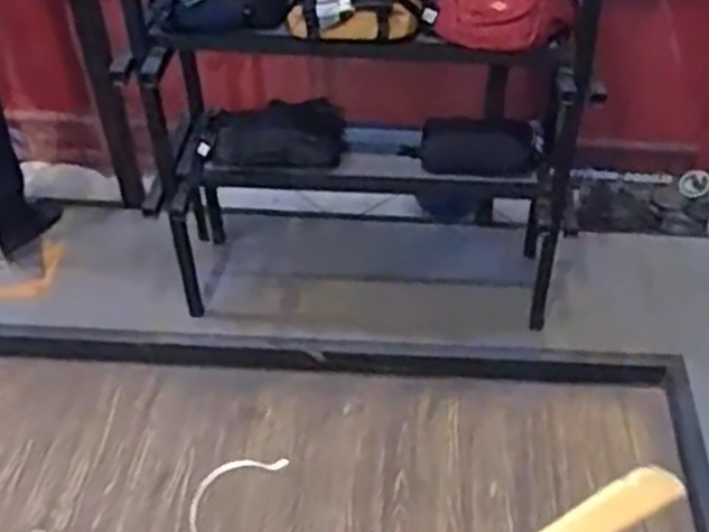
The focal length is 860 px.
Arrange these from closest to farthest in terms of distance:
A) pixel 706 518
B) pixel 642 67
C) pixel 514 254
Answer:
pixel 706 518 → pixel 514 254 → pixel 642 67

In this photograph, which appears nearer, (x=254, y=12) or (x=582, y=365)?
(x=254, y=12)

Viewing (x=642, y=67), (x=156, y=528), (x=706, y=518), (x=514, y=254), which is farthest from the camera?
(x=642, y=67)

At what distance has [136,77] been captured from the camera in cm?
162.7

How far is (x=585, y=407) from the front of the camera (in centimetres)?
194.1

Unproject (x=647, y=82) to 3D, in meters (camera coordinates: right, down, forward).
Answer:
(0.919, -0.575, 2.627)

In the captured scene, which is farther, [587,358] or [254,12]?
[587,358]

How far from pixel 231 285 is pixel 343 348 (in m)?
0.329

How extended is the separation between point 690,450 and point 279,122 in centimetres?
113.2

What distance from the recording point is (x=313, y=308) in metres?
2.212

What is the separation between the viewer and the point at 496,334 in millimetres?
2094

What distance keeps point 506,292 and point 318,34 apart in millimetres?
846

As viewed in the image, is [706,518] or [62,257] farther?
[62,257]

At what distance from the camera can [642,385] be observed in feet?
6.350

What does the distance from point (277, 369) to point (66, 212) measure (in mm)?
718

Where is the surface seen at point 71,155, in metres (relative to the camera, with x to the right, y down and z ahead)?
(-0.800, -0.314, 2.608)

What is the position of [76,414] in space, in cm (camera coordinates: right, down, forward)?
(-61.1, 33.5, 200.3)

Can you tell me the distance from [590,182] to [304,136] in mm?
835

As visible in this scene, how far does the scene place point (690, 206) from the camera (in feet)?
7.500

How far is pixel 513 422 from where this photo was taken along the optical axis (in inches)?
76.97

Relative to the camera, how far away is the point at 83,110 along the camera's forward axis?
2584mm

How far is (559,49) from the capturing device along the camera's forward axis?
160.6 centimetres

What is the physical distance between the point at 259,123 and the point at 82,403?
753 millimetres
